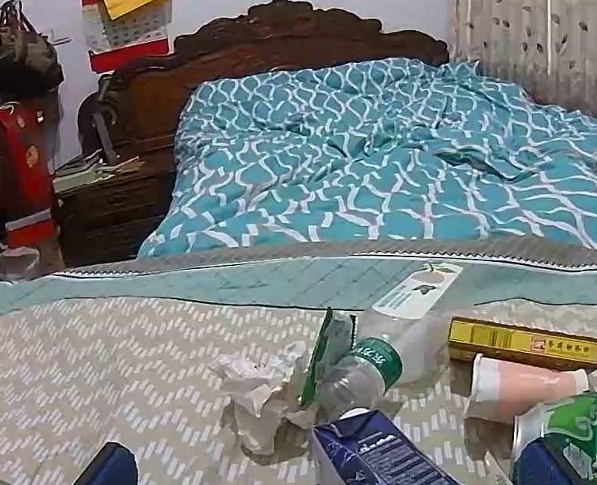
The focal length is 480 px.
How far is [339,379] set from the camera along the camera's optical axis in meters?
0.317

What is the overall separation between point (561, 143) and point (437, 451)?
1024 mm

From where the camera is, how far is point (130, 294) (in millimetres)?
547

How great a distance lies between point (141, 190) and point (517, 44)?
172.8 centimetres

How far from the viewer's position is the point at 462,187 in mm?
984

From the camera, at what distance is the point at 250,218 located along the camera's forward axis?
2.669 feet

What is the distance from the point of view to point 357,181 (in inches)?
41.55

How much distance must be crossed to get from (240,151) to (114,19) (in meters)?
1.317

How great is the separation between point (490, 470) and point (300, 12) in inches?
87.97

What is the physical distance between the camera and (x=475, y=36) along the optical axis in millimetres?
2191

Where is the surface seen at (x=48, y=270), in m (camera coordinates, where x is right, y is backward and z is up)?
(-1.073, -1.851, -0.083)

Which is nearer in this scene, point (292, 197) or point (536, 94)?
point (292, 197)

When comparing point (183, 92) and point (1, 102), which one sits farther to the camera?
point (183, 92)

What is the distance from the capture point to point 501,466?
0.882 ft

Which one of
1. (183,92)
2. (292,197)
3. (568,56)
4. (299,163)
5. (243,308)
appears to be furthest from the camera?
(183,92)

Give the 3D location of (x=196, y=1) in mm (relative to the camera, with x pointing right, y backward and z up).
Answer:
(-489, -2023, 1154)

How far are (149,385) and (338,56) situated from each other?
208.9cm

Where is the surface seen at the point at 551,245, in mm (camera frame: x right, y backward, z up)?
(339, -581, 6)

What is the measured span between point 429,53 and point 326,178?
1.569 metres

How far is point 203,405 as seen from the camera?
14.28 inches

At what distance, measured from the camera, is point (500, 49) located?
6.564ft

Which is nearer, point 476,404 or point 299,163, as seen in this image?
point 476,404

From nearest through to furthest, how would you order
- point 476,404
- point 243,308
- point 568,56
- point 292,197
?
point 476,404 → point 243,308 → point 292,197 → point 568,56
